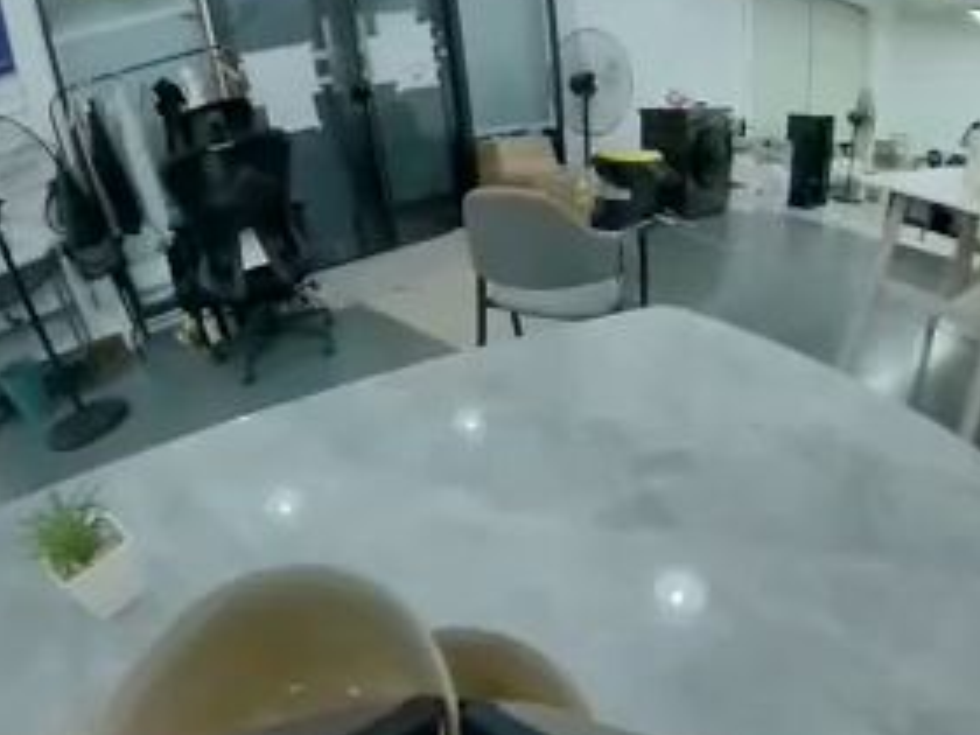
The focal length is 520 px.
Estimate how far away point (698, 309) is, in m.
2.348
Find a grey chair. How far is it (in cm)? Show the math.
Position in the image: (544, 257)
Edge pixels: (475, 265), (625, 247)
Apparent size = √((625 − 475)² + (265 − 247)²) = 151 px
Real size ≈ 38.9 cm
Depth = focal length × real size ÷ apparent size = 520 × 38.9 ÷ 151 = 134.0 cm
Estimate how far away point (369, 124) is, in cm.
326.4
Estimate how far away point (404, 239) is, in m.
3.787
